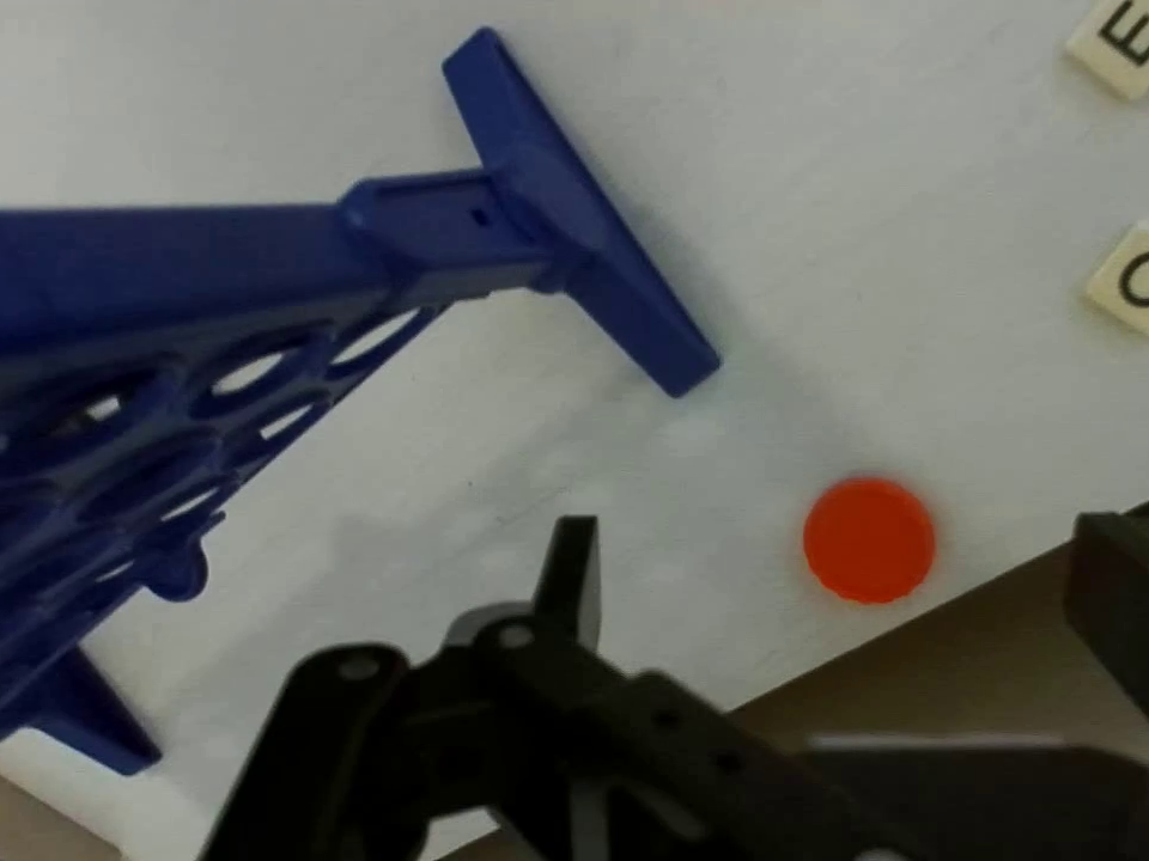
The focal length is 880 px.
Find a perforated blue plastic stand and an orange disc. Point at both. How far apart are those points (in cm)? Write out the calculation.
Perforated blue plastic stand: at (139, 342), depth ≈ 10.7 cm
Orange disc: at (868, 530), depth ≈ 21.6 cm
Gap in the image plane ≈ 11.8 cm
Depth gap = 21.6 - 10.7 = 10.9 cm
Straight-line distance = √(gap in the image plane² + depth gap²) = √(11.8² + 10.9²) = 16.1 cm
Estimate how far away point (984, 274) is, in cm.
19.7
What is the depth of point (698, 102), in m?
0.205
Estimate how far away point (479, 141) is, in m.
0.206
